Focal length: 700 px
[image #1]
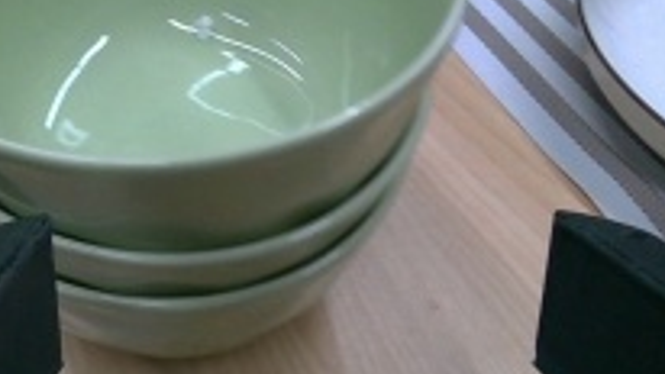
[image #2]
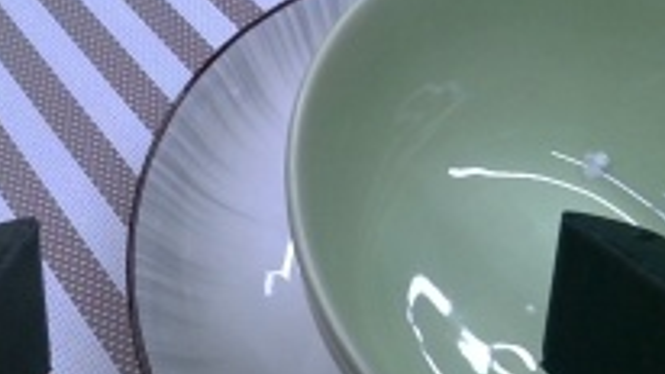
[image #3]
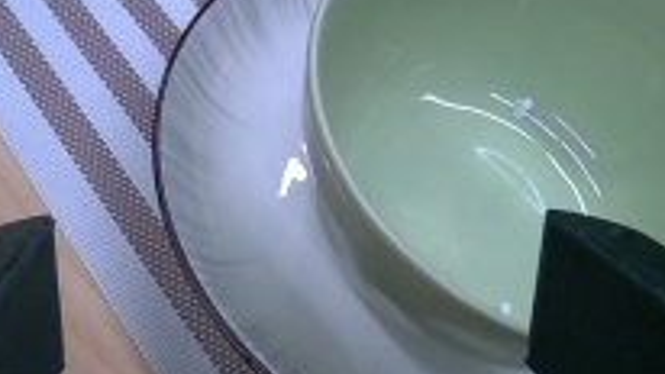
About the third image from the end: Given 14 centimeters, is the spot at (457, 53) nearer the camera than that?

nope

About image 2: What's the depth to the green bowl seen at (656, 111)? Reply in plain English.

The photo places the green bowl seen at (656, 111) at a depth of 18 centimeters.

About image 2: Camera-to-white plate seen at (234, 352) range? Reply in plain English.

The distance between the lens and the white plate seen at (234, 352) is 16 centimeters.

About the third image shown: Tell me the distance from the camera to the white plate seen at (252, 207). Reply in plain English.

Measured from the camera, the white plate seen at (252, 207) is 21 centimeters away.

